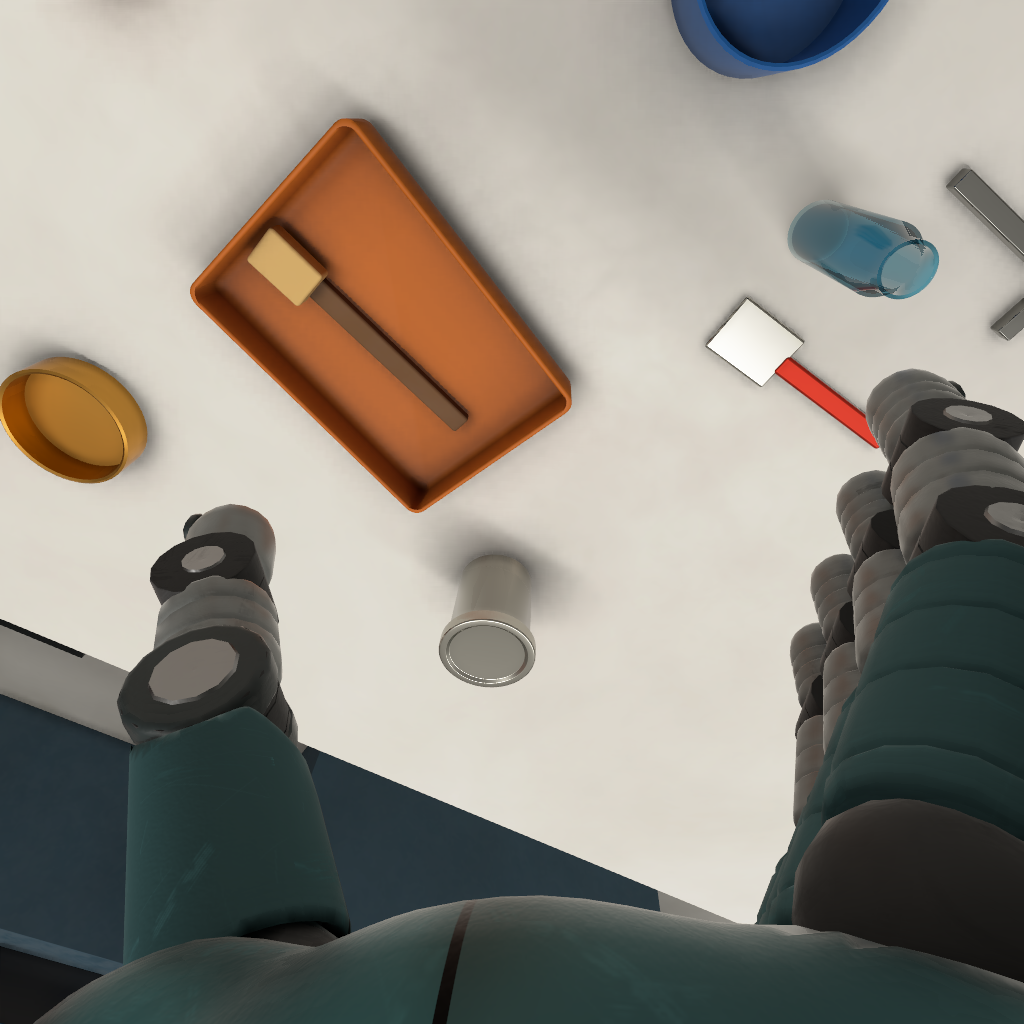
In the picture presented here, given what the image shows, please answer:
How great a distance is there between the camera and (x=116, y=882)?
171.6 centimetres

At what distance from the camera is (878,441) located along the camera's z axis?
0.114m

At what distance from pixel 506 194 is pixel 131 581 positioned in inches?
16.23

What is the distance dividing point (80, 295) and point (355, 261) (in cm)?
17.2

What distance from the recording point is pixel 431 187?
0.309m

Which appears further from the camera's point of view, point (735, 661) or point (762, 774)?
point (762, 774)

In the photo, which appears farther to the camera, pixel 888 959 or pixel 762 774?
pixel 762 774

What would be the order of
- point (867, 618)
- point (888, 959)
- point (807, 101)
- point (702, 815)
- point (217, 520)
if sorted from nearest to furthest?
point (888, 959) → point (867, 618) → point (217, 520) → point (807, 101) → point (702, 815)

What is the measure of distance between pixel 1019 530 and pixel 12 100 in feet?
1.445

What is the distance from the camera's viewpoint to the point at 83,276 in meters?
0.346

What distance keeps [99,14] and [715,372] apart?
357mm

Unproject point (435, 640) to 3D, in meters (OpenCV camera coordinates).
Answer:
(-0.064, 0.107, 0.493)

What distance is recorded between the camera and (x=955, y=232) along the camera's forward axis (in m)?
0.306

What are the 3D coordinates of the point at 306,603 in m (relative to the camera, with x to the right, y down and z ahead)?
(-0.166, 0.074, 0.479)

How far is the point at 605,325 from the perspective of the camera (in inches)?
13.49

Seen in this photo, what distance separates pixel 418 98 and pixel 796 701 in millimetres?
513

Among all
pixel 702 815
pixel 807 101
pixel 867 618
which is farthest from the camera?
pixel 702 815

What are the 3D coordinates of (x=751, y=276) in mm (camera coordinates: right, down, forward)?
(131, -128, 323)

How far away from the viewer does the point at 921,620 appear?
60mm

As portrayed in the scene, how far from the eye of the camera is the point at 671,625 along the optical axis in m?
0.468

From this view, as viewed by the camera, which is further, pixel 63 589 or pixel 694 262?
pixel 63 589

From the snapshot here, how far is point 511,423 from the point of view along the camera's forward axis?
0.375 metres

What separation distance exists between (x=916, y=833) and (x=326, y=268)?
0.356 metres
